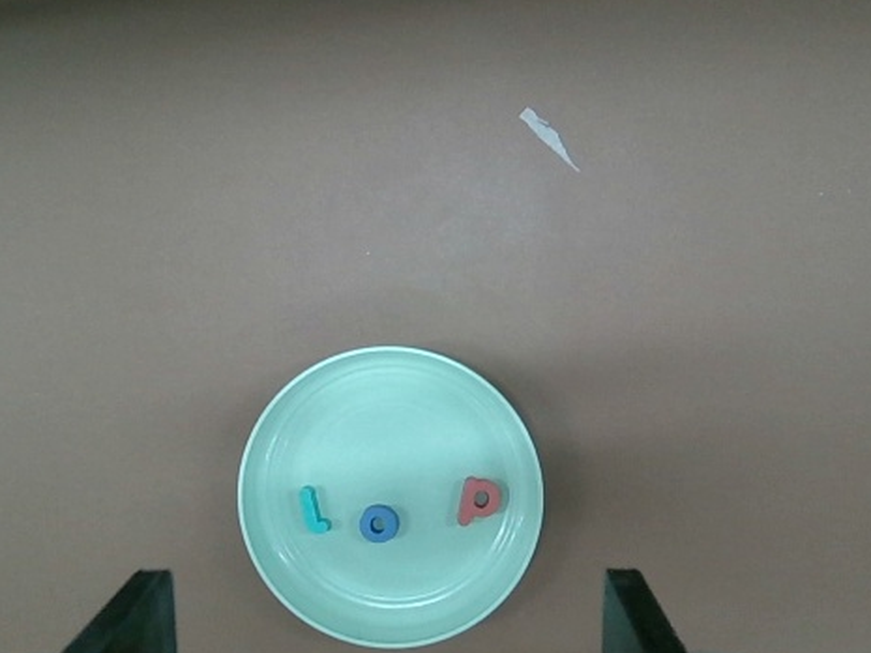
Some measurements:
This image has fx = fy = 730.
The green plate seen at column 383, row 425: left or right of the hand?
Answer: Left
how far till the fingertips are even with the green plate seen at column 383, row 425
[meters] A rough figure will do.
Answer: Approximately 0.32 m
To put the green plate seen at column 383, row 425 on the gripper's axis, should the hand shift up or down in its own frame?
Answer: Down
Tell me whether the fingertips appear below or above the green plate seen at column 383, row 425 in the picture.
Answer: Below
